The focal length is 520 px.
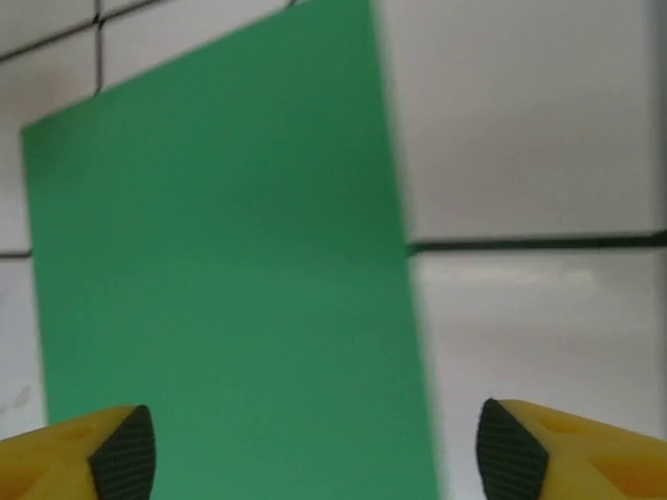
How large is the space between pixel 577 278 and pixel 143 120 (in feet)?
0.54

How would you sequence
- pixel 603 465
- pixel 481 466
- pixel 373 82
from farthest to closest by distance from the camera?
pixel 373 82
pixel 481 466
pixel 603 465

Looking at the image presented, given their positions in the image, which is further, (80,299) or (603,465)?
(80,299)

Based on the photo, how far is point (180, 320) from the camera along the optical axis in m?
0.20

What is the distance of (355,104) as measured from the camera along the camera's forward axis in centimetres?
15.8

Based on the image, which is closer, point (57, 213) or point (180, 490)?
point (180, 490)

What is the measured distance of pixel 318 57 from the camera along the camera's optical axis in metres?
0.16

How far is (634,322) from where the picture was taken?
0.414 feet

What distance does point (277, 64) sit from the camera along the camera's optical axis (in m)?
0.17

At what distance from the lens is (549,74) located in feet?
0.44

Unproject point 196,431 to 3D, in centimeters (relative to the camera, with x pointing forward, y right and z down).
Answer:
(19.3, -5.2, 6.8)

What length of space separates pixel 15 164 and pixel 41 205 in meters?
0.03

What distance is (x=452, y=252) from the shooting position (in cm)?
14.6

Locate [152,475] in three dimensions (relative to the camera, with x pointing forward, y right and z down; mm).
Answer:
(92, -32, 40)

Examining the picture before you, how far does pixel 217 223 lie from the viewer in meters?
0.19

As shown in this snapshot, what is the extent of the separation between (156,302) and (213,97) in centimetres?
8.2

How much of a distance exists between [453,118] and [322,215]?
1.94 inches

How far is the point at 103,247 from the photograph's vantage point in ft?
0.71

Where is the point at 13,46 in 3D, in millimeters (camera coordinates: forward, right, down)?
(245, -159, -101)

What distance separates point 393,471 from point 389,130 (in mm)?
101

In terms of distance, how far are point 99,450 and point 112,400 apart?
0.16 metres

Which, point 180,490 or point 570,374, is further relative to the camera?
point 180,490

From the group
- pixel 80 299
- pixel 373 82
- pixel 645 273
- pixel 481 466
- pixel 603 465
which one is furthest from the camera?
pixel 80 299
